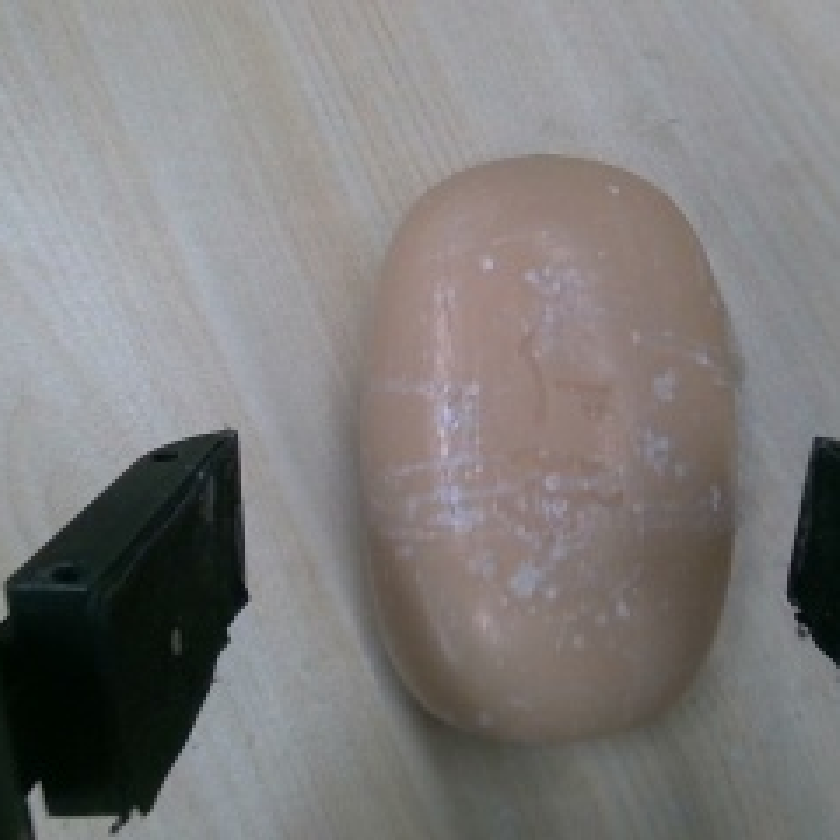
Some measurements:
* **true width of the beige soap bar:** 5.8 cm.
* **the beige soap bar end-to-end length:** 9.2 cm.
* **the beige soap bar distance to camera:** 11.4 cm.
